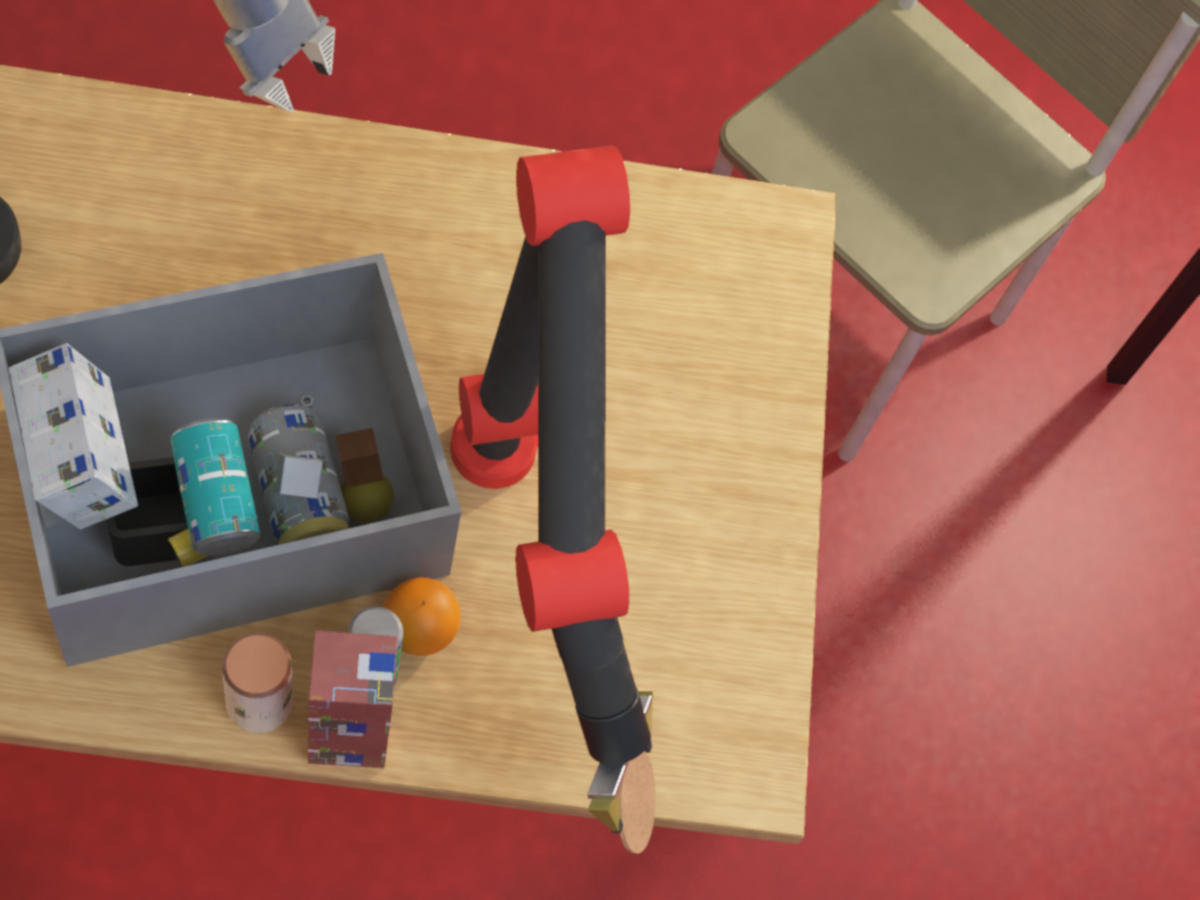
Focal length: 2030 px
1. From the camera's point of view, which is nearer: the surface at column 390, row 238 or the can at column 257, row 682?
can at column 257, row 682
2. Judging from the image, how far is the ball at column 368, row 500 from the cube at column 298, row 476 (meters)?
0.11
3. At what distance from the camera does the cube at column 298, row 476 appear (meters)?
2.01
4. How far away from the viewer does the box at column 351, row 699 sit (meters)?
1.85
5. In this image, which is closer: the surface at column 373, row 760 or the surface at column 615, row 248?
surface at column 373, row 760
6. Which has the larger depth value, the surface at column 566, row 143 or the surface at column 267, row 324?
surface at column 566, row 143
7. What distance separates the ball at column 368, row 500 from the camera (meters)?
2.10
8. What distance separates the surface at column 385, row 347 from the camera (meters)?
2.15
